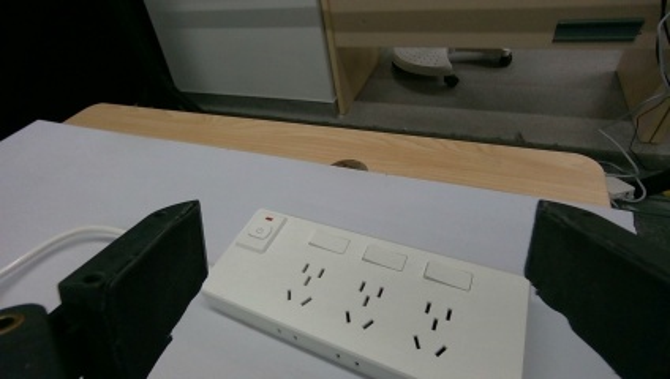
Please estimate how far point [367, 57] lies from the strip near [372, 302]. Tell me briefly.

Around 1.76 meters, point to point.

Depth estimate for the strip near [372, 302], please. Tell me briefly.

0.22 meters, roughly.

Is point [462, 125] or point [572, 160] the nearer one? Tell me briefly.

Should be point [572, 160].

